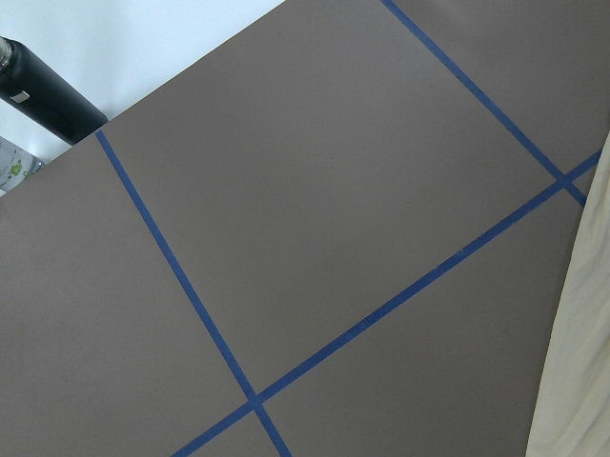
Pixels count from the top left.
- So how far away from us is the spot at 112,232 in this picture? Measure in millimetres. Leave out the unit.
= 535
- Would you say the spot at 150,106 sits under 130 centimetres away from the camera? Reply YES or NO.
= YES
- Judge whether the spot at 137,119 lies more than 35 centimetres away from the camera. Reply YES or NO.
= YES
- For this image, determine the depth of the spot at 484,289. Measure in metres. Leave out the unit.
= 0.455
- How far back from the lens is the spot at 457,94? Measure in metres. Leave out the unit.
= 0.515
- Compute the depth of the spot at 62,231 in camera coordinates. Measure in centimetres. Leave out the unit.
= 54.5
